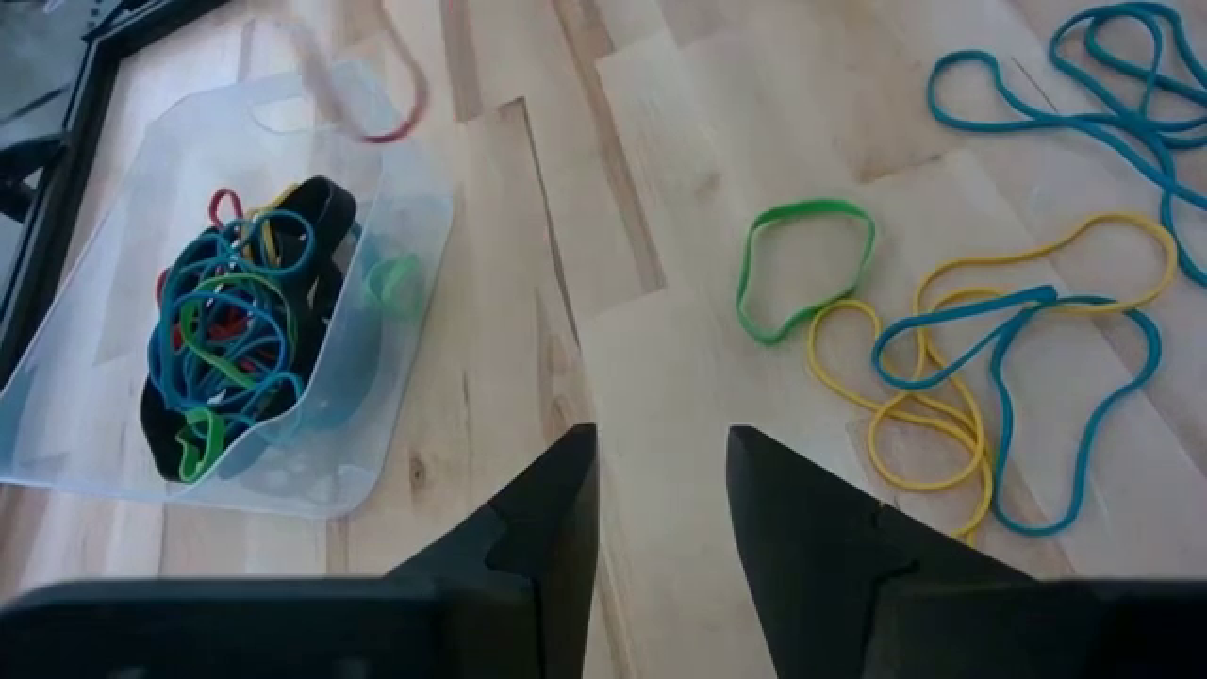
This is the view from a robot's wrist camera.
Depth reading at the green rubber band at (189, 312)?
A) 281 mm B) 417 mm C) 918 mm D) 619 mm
A
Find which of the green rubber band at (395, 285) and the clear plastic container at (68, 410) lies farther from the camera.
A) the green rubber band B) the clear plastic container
B
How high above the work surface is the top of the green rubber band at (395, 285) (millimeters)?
27 mm.
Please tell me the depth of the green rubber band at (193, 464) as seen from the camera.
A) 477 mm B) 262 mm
B
